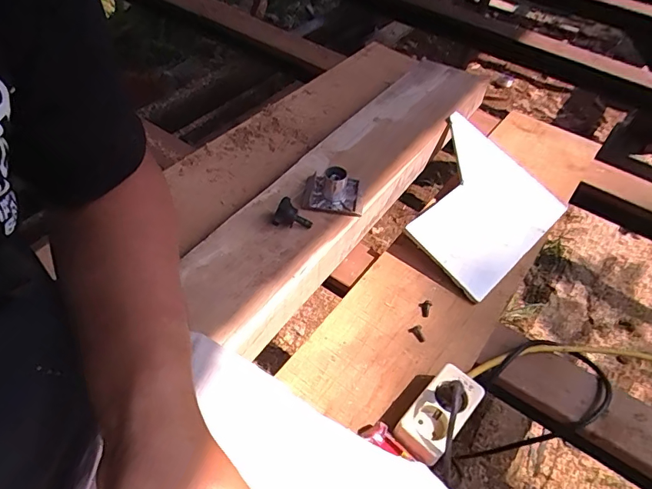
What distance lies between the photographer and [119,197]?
12.40 inches

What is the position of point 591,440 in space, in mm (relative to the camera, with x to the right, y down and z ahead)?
(336, 248, 599)

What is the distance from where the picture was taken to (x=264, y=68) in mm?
1283

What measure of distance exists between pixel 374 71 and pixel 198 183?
54.2 cm

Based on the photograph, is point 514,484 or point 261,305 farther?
point 514,484

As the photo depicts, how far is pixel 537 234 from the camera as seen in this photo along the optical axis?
793 millimetres

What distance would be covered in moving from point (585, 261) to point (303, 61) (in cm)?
186.2

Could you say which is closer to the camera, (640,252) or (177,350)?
(177,350)

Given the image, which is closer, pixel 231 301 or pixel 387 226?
pixel 231 301

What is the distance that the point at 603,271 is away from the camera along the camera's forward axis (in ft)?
7.57

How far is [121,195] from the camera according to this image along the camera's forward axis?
317mm

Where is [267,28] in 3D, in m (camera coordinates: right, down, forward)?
(-0.162, -0.589, 1.251)

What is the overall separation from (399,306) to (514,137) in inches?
22.77

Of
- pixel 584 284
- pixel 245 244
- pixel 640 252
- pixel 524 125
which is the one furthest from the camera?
pixel 640 252

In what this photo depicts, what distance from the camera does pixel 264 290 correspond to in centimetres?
58.4

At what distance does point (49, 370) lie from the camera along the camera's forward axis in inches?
10.27

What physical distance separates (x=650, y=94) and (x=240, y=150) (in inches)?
49.65

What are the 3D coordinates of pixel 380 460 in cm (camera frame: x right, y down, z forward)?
(5.0, 20.1, 43.1)

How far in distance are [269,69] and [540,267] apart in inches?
62.13

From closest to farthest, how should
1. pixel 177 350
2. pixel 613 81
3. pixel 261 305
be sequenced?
pixel 177 350 → pixel 261 305 → pixel 613 81

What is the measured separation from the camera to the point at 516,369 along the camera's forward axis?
63.6cm

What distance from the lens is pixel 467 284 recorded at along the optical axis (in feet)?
2.28

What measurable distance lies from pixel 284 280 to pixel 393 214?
5.709 ft
